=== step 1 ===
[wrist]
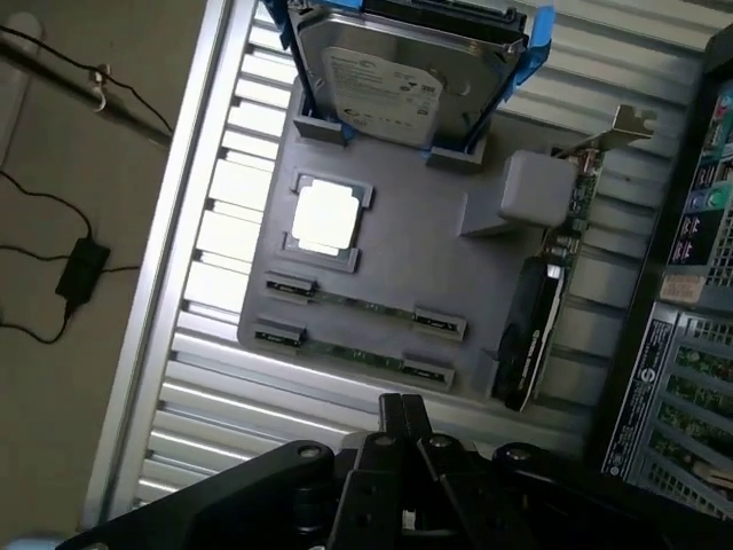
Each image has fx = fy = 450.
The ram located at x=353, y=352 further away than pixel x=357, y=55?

yes

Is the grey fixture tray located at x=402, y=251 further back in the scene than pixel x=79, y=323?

no

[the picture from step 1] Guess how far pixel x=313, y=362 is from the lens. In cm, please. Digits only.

34.2

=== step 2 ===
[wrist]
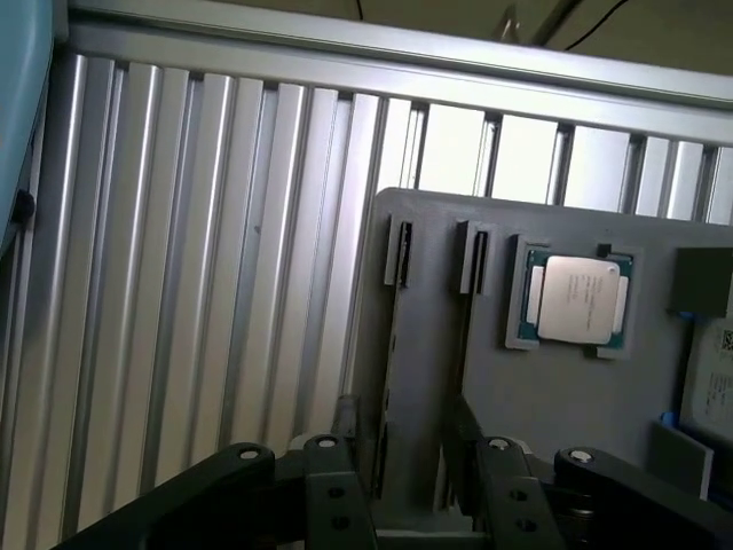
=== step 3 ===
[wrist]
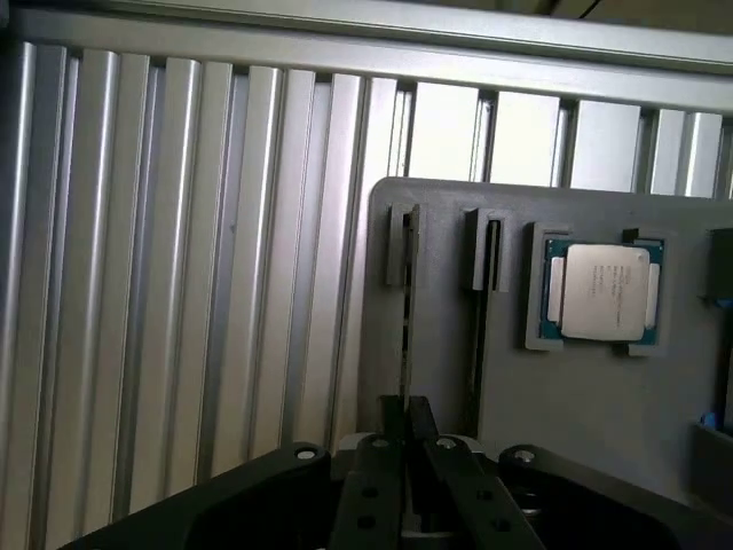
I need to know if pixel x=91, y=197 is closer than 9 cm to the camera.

no

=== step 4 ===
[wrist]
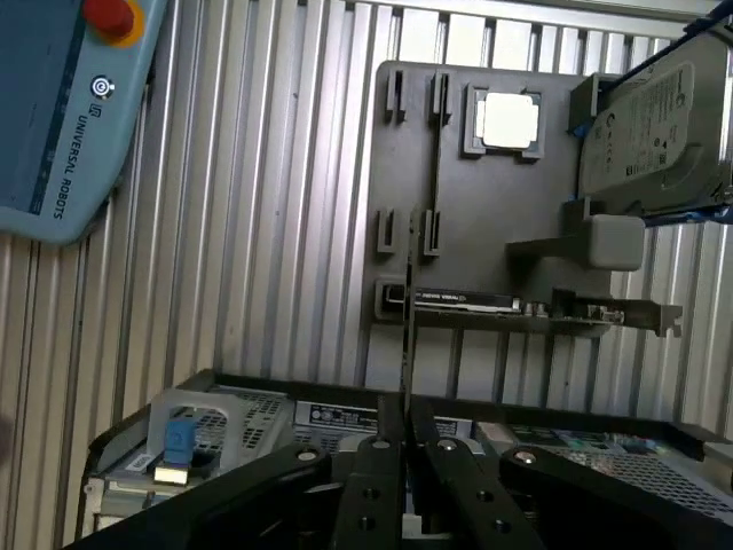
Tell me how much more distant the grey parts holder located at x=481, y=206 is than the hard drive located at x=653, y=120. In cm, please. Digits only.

9.0

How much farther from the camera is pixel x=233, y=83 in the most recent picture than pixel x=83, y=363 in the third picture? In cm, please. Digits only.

15.6

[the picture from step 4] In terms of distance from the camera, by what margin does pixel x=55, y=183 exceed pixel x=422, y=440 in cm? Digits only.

21.5

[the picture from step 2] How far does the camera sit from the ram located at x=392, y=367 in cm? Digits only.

23.9

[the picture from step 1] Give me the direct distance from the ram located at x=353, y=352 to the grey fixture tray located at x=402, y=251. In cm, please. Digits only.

8.3

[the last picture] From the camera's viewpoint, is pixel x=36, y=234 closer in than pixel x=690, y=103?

no

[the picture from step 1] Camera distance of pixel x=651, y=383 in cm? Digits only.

31.6

